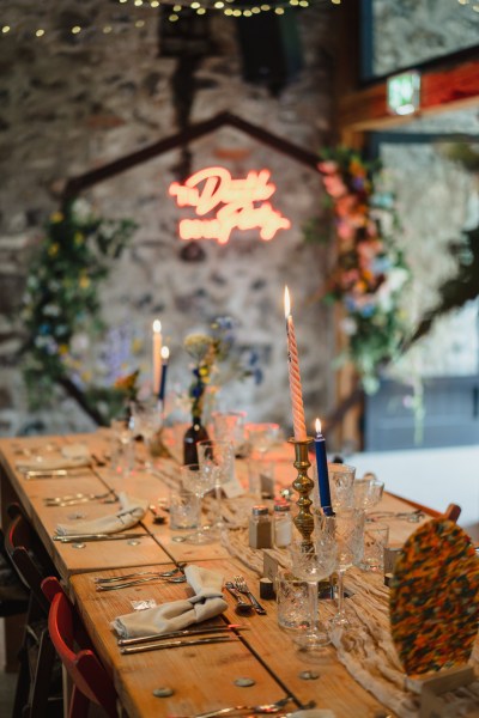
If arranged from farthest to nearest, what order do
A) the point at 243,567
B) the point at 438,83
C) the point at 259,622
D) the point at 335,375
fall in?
the point at 335,375 → the point at 438,83 → the point at 243,567 → the point at 259,622

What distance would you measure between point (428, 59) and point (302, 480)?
5.01 meters

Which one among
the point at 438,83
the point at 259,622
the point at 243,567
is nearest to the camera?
the point at 259,622

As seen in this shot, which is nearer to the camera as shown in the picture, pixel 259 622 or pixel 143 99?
pixel 259 622

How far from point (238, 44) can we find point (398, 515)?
16.5 ft

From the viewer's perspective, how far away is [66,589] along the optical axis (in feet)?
8.53

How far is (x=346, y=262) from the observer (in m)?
7.36

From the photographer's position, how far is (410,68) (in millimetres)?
6668

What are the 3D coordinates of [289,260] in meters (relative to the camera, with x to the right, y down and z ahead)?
(0.37, -0.74, 7.52)

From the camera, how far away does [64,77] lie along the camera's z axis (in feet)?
22.6

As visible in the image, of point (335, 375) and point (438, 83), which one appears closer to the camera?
point (438, 83)

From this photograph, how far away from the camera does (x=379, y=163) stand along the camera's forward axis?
733cm

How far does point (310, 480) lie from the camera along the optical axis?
7.73 ft

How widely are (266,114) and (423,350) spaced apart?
2.13 m

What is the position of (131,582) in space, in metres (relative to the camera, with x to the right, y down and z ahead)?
(-0.26, 0.54, 2.44)

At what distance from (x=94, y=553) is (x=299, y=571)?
0.79m

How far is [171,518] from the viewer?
294 centimetres

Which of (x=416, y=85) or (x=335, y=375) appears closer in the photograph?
(x=416, y=85)

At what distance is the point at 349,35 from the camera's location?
750 cm

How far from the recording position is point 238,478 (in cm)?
361

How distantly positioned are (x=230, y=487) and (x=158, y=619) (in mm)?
1231

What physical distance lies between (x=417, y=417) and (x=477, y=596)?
19.4 feet

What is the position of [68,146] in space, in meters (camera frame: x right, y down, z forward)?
(-1.17, -1.46, 6.93)
